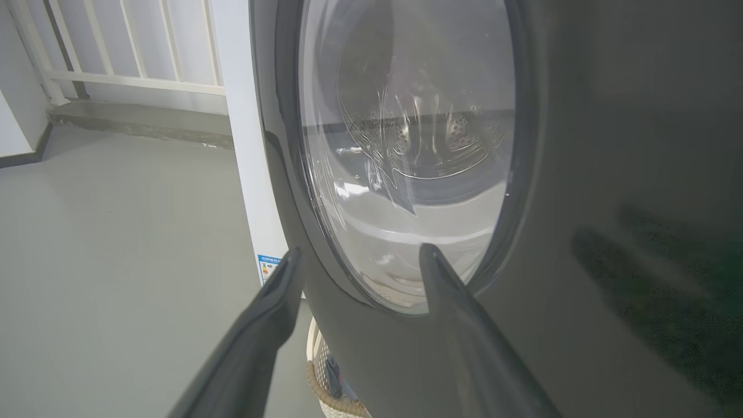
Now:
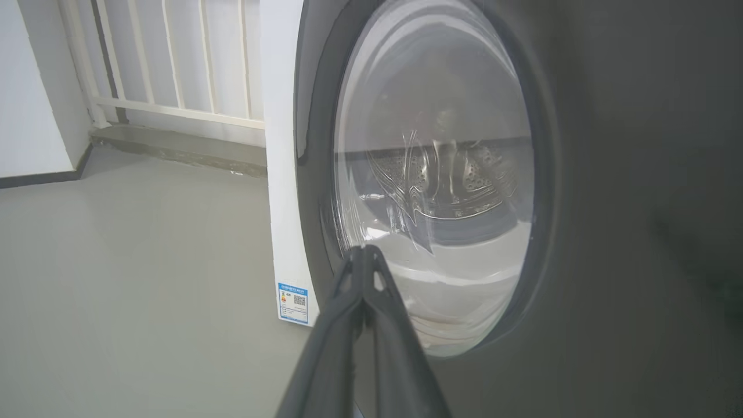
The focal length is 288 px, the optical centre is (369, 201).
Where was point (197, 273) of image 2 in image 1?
[173, 251]
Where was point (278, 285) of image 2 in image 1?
[258, 257]
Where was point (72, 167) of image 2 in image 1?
[31, 149]
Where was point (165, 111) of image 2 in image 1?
[126, 82]
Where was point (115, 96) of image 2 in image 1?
[70, 69]
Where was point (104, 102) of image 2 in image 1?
[59, 76]
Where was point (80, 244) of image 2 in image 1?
[47, 228]
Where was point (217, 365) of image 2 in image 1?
[201, 341]
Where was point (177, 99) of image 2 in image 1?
[138, 68]
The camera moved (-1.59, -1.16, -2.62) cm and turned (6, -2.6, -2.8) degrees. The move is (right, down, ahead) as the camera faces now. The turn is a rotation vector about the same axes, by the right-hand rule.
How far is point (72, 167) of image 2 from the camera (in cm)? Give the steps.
In image 1: (31, 149)
Lens distortion: too large to triangulate
Depth by eye ~ 117.3 cm
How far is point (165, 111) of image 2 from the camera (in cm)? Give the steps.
In image 1: (126, 82)
Lens distortion: too large to triangulate
Depth by eye ~ 141.6 cm
